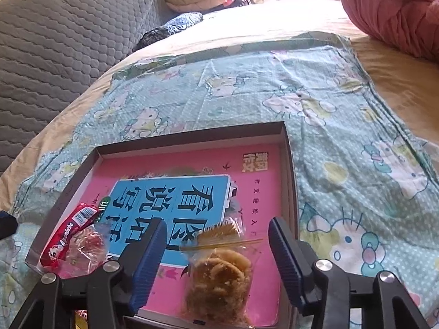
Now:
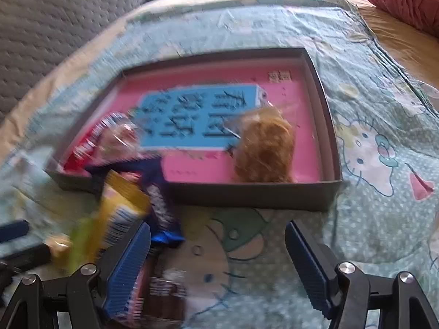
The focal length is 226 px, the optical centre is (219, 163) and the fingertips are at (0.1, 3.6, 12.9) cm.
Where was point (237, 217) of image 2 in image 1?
out of view
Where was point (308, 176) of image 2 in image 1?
[263, 317]
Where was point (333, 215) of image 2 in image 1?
out of view
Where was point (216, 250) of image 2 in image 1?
out of view
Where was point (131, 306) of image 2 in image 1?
out of view
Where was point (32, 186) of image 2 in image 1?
[18, 272]
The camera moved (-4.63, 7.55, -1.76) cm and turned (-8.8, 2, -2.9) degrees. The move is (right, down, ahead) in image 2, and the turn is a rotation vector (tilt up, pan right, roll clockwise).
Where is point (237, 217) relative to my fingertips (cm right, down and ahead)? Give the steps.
In image 1: out of view, so can't triangulate
Estimated depth ≈ 16.8 cm
Right of the camera = (x - centre x) * depth / focal length = (237 - 219) * 16.8 / 226 = 1.3 cm
Down from the camera = (y - centre y) * depth / focal length = (217 - 163) * 16.8 / 226 = 4.0 cm
From the fingertips = (right, down, depth) - fingertips = (1.3, 4.0, 16.8) - (0.1, 3.6, 12.9) = (1.2, 0.4, 3.9) cm
Between the fingers? no
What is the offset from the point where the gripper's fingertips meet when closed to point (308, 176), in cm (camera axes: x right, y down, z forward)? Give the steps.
In image 1: (263, 317)
Lens distortion: too large to triangulate
Estimated depth ≈ 17.0 cm
Right of the camera ≈ 7.1 cm
Down from the camera ≈ 1.0 cm
From the fingertips = (right, down, depth) - fingertips = (7.1, 1.0, 17.0) - (0.1, 3.6, 12.9) = (7.0, -2.6, 4.1) cm
Between the fingers? no
